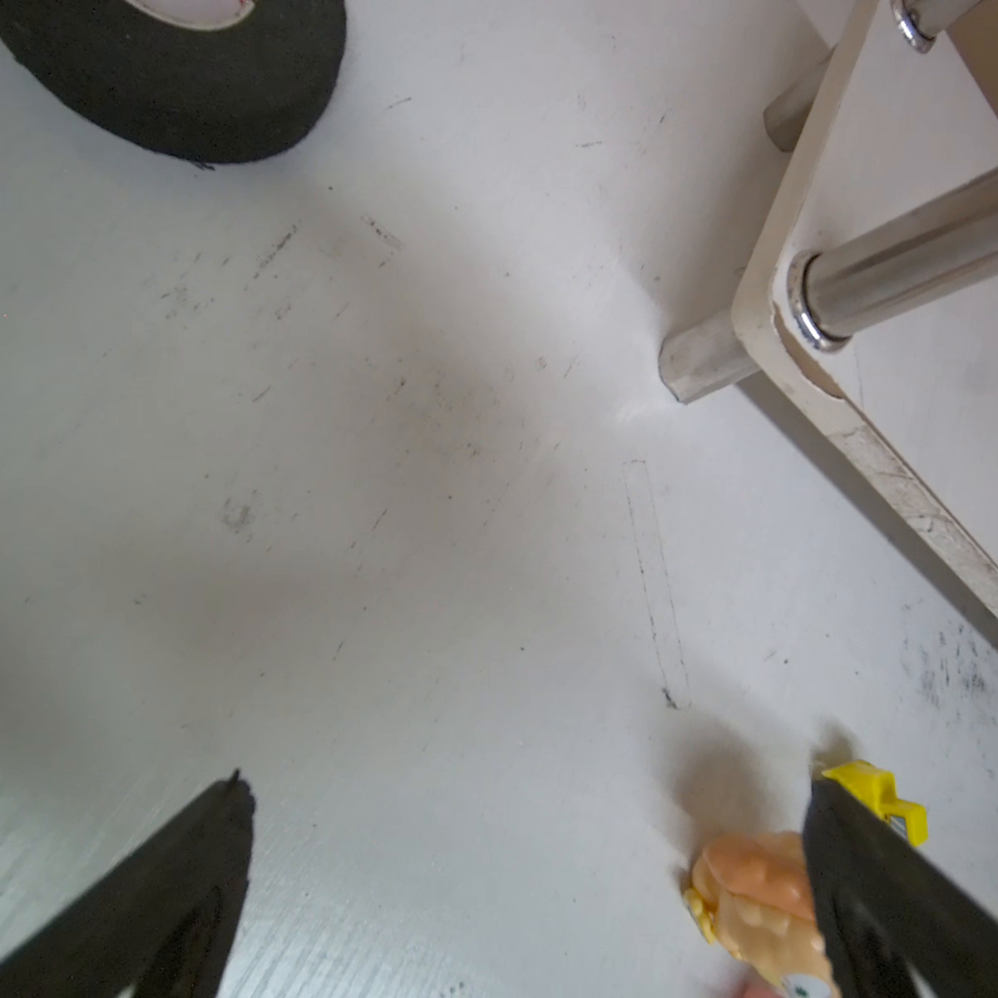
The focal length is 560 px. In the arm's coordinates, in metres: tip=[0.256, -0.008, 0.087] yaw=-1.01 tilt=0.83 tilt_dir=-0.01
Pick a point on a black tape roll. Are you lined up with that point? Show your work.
Black tape roll: pixel (223, 95)
Going straight down, the gripper lands at: (393, 732)
Offset right in the picture ≈ -0.057 m
Offset up in the picture ≈ 0.155 m
Picture right, in the arm's axes = (cos(yaw), sin(yaw)) = (cos(-1.01), sin(-1.01)) = (0.532, -0.847)
Picture up, in the arm's axes = (-sin(yaw), cos(yaw)) = (0.847, 0.532)
Move = offset right * picture right + offset up * picture up = -0.057 * (0.532, -0.847) + 0.155 * (0.847, 0.532) = (0.101, 0.131) m
New position = tip + move = (0.256, -0.008) + (0.101, 0.131) = (0.357, 0.123) m
Length of the move = sqrt(0.101^2 + 0.131^2) = 0.165 m
Lined up (within 0.02 m)? 0.165 >= 0.02, so no
